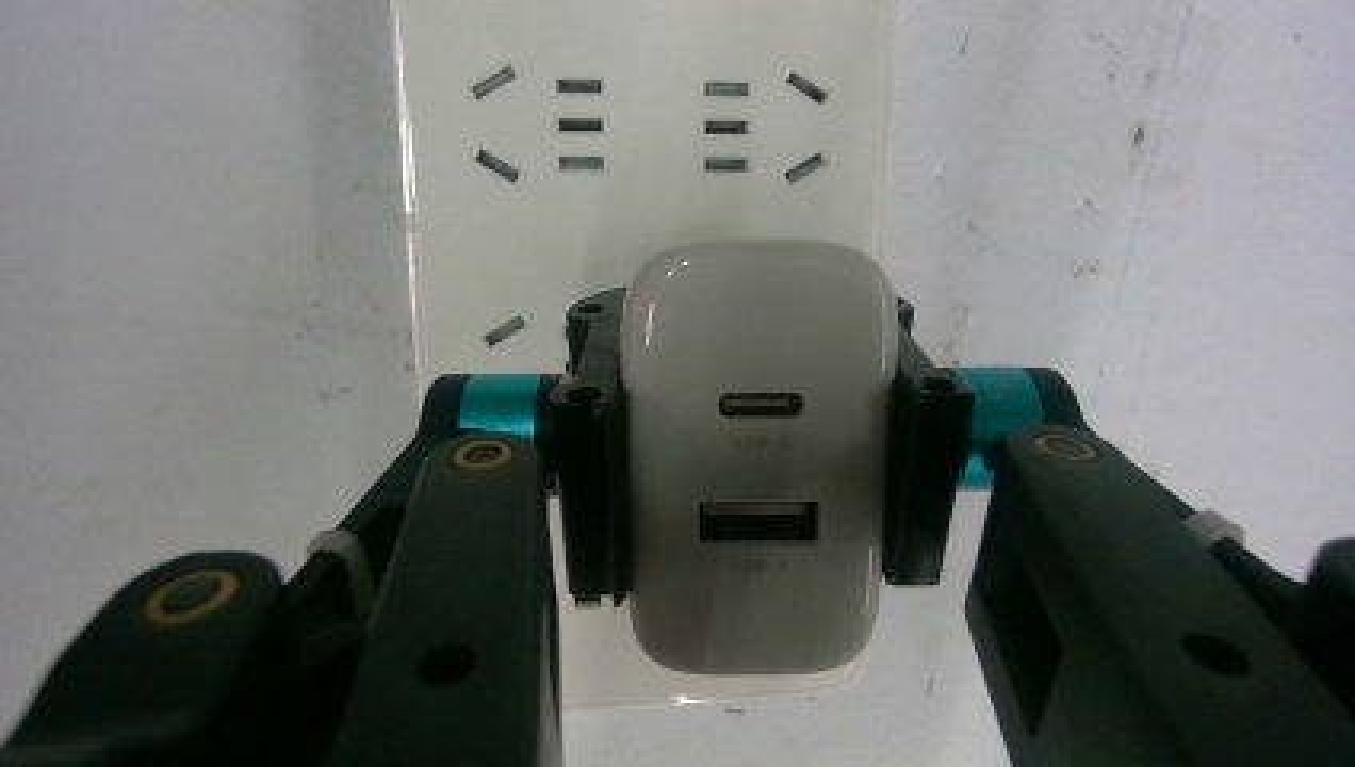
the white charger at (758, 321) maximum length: 0.057m.
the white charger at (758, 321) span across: 0.032m.
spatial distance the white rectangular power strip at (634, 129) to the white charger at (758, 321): 0.053m.
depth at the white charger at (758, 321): 0.086m.
